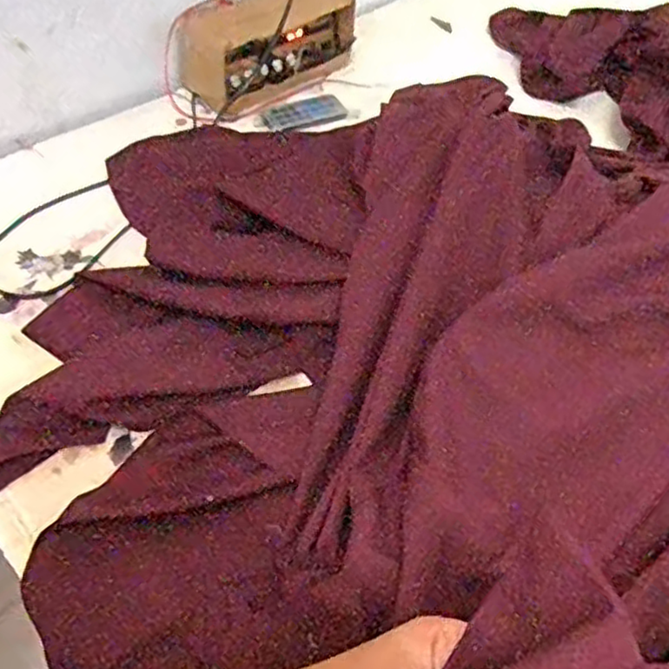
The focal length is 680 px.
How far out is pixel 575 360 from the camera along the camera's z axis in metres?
0.42

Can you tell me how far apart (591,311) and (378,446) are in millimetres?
162

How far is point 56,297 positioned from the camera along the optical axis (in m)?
0.54

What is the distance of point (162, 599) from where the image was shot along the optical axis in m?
0.39

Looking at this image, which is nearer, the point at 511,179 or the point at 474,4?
the point at 511,179

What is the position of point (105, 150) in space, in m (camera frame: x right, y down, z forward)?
(-0.218, -0.175, 0.651)

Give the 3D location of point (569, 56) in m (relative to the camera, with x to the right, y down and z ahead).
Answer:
(0.260, -0.307, 0.754)

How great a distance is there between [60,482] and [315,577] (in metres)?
0.18

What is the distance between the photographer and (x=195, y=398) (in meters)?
0.47

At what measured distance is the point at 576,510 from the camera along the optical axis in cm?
37.1

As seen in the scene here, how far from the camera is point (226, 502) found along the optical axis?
0.43 metres

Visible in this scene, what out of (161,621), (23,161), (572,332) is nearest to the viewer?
(161,621)

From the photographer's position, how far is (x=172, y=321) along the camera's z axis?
0.49 meters

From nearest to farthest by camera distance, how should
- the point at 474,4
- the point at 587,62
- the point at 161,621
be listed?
the point at 161,621, the point at 587,62, the point at 474,4

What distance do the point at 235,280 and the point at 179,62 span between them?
12.34 inches

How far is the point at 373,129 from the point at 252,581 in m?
0.37

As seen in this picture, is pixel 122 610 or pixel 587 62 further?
pixel 587 62

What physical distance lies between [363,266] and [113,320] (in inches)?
7.36

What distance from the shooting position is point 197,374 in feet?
1.58

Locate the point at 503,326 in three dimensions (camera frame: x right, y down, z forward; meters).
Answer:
(0.109, -0.005, 0.439)

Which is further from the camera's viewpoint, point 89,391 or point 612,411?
point 89,391

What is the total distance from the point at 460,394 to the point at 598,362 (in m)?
0.09

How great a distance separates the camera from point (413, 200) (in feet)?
1.69
